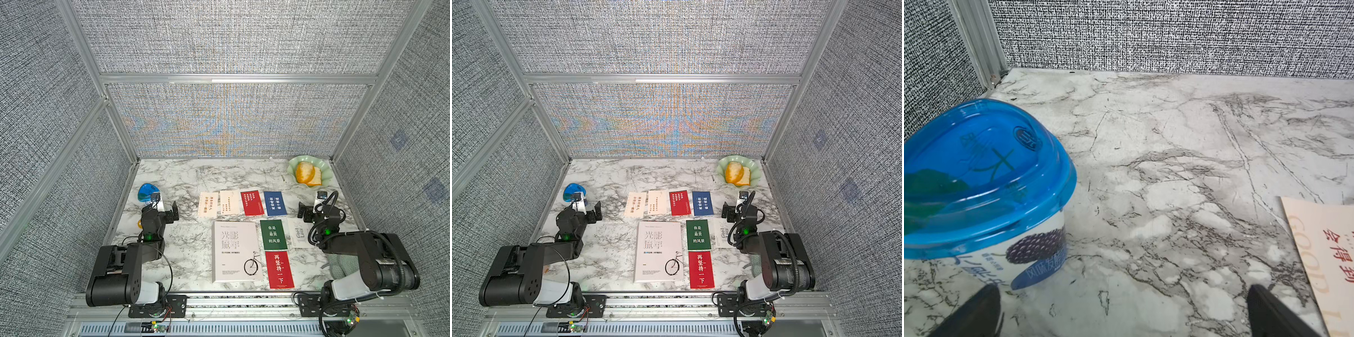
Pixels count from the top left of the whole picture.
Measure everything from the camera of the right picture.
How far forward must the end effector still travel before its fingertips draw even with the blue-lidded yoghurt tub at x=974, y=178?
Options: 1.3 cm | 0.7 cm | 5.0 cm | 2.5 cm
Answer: 5.0 cm
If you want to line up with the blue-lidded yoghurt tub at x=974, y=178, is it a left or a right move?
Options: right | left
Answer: left
